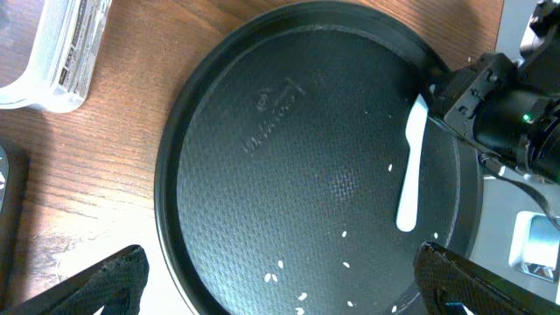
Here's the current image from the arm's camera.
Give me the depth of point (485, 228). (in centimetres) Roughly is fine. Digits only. 33
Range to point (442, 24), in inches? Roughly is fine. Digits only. 14
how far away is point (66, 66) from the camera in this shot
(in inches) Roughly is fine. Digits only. 6
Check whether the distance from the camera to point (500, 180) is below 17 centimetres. no
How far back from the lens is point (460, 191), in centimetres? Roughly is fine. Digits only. 33
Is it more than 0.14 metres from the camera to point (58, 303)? no
